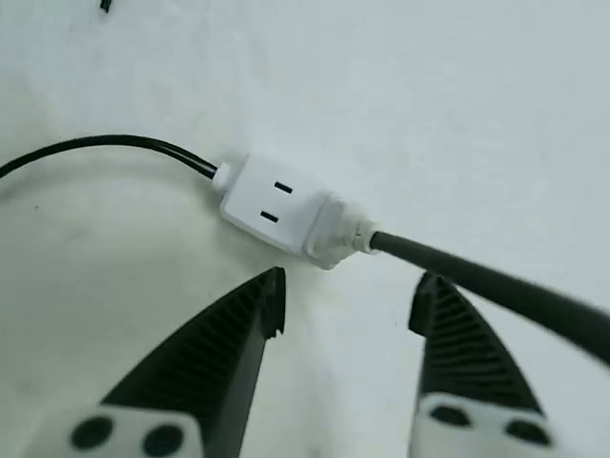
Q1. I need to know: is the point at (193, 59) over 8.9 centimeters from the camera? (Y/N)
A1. Y

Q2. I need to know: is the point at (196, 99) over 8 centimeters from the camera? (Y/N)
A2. Y

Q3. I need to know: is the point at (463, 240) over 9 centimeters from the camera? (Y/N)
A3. Y

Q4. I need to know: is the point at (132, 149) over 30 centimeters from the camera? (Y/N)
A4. N

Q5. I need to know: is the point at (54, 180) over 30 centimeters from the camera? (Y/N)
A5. N

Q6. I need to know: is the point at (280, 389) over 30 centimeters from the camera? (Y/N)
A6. N

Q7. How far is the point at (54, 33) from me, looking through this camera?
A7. Approx. 18.0 centimeters

